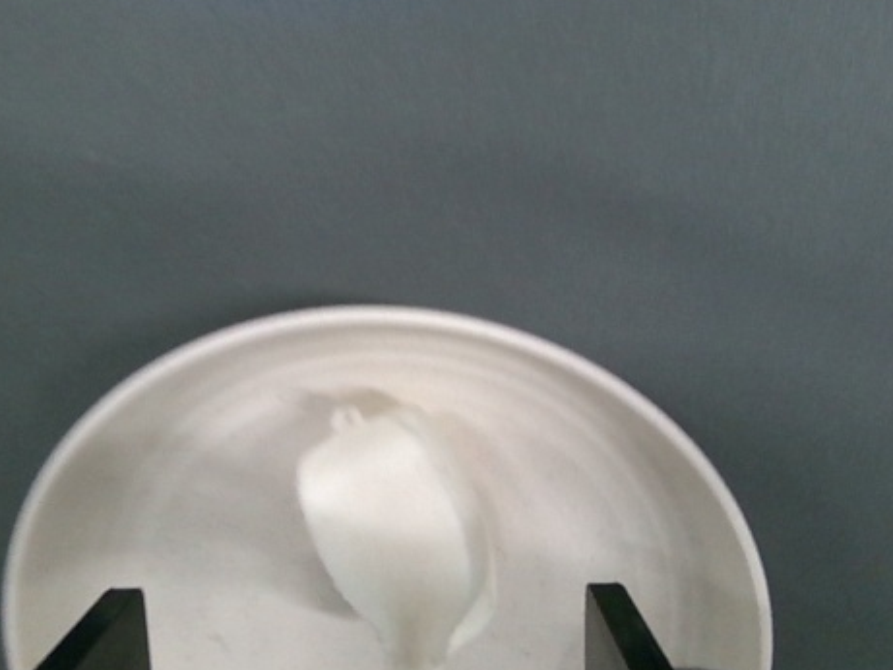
Quick one: the bun wider than 8 centimetres? (Y/N) -> N
Direction in the image for moving the round plate at <181, 440> to the bun? Answer up or down. -> Down
which way does the bun need to move to get to the round plate at <181, 440>? left or right? -> Left
